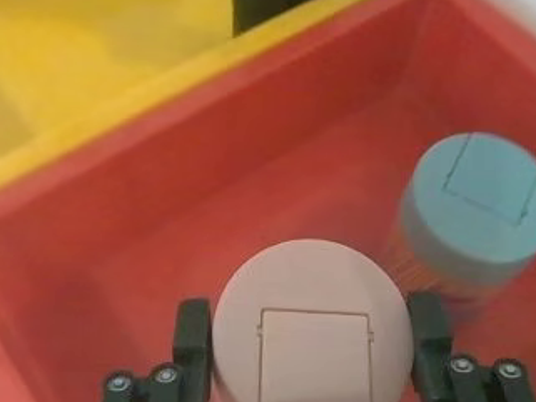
Prompt: Can I get the width of the grey-lidded container at (x=481, y=199)? (in cm) Tell me briefly.
Response: Something like 4.8 cm.

Prompt: Estimate the distance from the camera to the grey-lidded container at (x=481, y=199). (in cm) Tell me briefly.
Response: I'd say 21.3 cm.

Prompt: The grey-lidded container at (x=481, y=199) to the pink-lidded container at (x=308, y=359), how far? (in cm) Tell me briefly.
Response: Just about 8.9 cm.

